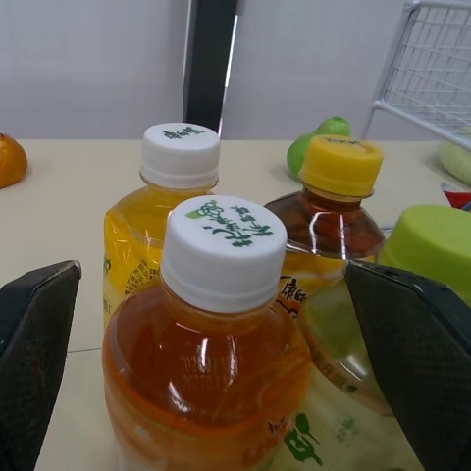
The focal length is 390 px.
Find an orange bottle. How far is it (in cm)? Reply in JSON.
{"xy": [206, 367], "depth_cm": 9.4}
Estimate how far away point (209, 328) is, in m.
0.09
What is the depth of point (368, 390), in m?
0.11
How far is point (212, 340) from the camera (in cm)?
9.5
